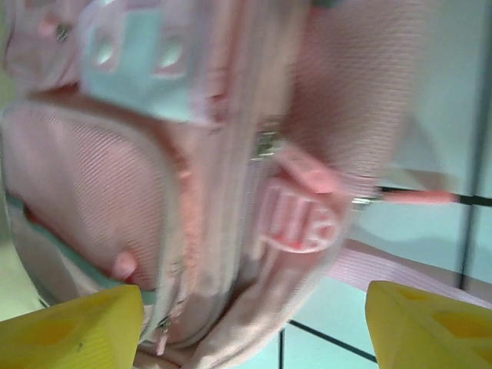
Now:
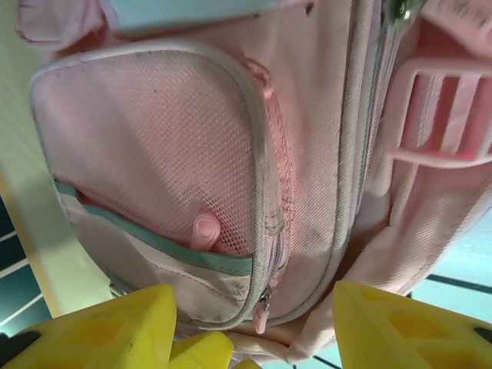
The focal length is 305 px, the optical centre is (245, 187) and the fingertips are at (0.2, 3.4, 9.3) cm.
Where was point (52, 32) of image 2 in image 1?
[34, 72]
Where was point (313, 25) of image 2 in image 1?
[217, 142]
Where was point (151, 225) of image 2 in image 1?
[82, 251]
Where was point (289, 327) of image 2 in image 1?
[184, 352]
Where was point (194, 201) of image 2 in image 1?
[120, 240]
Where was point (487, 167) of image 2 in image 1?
[309, 255]
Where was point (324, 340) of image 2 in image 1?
[206, 365]
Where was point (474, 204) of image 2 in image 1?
[302, 277]
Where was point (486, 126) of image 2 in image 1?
[308, 230]
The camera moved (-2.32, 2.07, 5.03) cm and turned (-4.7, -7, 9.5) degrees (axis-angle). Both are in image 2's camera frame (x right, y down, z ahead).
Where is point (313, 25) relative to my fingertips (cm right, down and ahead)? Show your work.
Match in image 1: (217, 142)
Lens distortion: small
Without the rotation = (217, 142) rotated by (4.7, 7, -9.5) degrees = (245, 119)
Parallax in y = 119 − 25 = 94 px
Pixels from centre = 119 − 187 = -68 px
Depth = (focal length × move down − pixels from centre × move ahead) ÷ parallax = (305 × 2.07 − (-68) × 5.03) ÷ 94 = (631.35 − (-342.04)) ÷ 94 = 973.39 ÷ 94 = 10.4 cm
Right of the camera = (x − centre x) × depth ÷ focal length = (313 − 245) × 10.4 ÷ 305 = 2.3 cm
Down from the camera = (y − centre y) × depth ÷ focal length = (25 − 187) × 10.4 ÷ 305 = -5.5 cm
From the fingertips = (right, down, depth) − fingertips = (2.3, -5.5, 10.4) − (0.2, 3.4, 9.3) = (2.1, -8.9, 1.1) cm
If I closed now, would that point be between the fingertips? no
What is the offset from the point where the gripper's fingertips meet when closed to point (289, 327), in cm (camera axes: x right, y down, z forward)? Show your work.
Match in image 1: (184, 352)
Lens distortion: small
Without the rotation = (184, 352) rotated by (4.7, 7, -9.5) degrees = (248, 324)
Parallax in x = 248 − 289 = -41 px
Pixels from centre = 248 − 245 = 3 px
Depth = (focal length × move right − pixels from centre × move ahead) ÷ parallax = (305 × (-2.32) − 3 × 5.03) ÷ (-41) = (-707.6 − 15.09) ÷ (-41) = -722.69 ÷ (-41) = 17.6 cm
Right of the camera = (x − centre x) × depth ÷ focal length = (289 − 245) × 17.6 ÷ 305 = 2.5 cm
Down from the camera = (y − centre y) × depth ÷ focal length = (327 − 187) × 17.6 ÷ 305 = 8.1 cm
From the fingertips = (right, down, depth) − fingertips = (2.5, 8.1, 17.6) − (0.2, 3.4, 9.3) = (2.3, 4.7, 8.3) cm
If I closed now, would that point be between the fingertips? no
